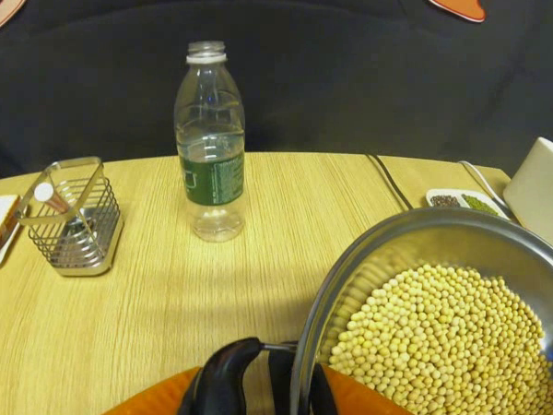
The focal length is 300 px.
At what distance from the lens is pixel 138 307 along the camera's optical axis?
248 mm

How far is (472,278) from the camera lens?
20.2 centimetres

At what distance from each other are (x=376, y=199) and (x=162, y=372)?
37.4cm

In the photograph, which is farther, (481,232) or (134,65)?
(134,65)

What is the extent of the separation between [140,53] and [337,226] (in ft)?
1.239

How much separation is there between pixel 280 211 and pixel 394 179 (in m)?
0.226

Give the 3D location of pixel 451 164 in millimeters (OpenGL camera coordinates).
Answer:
(370, 114, -545)

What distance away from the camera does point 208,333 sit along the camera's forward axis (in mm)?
234

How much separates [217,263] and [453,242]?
9.02 inches

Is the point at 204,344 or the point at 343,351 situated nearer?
the point at 343,351

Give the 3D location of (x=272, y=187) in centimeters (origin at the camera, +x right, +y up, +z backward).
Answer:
(-0.6, 3.3, -42.2)

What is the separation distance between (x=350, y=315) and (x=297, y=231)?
18.6 cm

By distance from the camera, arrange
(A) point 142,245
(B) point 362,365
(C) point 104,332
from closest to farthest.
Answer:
(B) point 362,365, (C) point 104,332, (A) point 142,245

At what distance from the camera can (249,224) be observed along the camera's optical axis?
356 mm

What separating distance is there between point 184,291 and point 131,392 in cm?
12.4

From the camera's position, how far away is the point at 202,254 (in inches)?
12.23

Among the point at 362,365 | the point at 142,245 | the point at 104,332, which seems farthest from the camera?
the point at 142,245

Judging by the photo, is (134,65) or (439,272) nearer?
(439,272)

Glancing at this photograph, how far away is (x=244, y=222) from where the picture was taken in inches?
13.87

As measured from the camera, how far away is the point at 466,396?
125 millimetres

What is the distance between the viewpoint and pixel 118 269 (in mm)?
284

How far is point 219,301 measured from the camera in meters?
0.265

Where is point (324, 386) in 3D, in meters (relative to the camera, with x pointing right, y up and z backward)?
(0.022, -0.085, -0.103)
